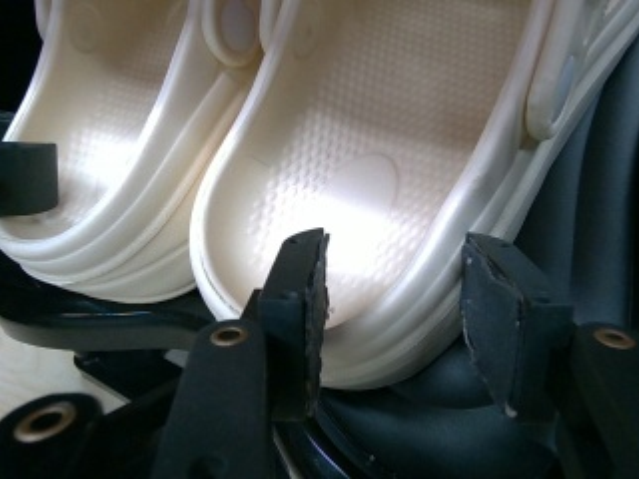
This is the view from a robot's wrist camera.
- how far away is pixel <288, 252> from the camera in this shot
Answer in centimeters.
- 9.1 cm
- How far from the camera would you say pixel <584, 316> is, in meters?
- 0.129 m
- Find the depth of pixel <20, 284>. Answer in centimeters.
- 18.8 cm
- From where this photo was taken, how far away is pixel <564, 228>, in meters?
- 0.140 m
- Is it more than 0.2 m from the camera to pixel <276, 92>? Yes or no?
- No
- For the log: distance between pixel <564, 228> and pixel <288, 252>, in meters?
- 0.102 m
